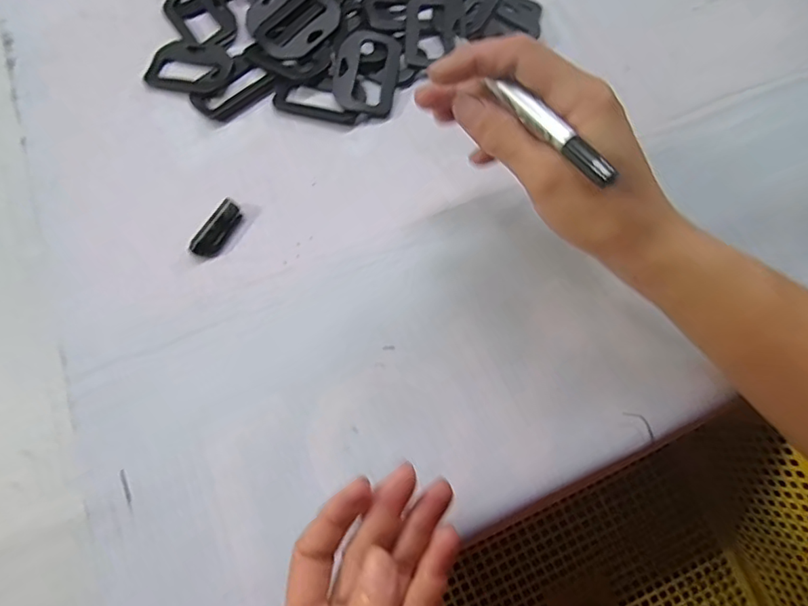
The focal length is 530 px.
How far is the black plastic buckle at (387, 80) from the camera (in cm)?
36.4
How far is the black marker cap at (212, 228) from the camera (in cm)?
32.9
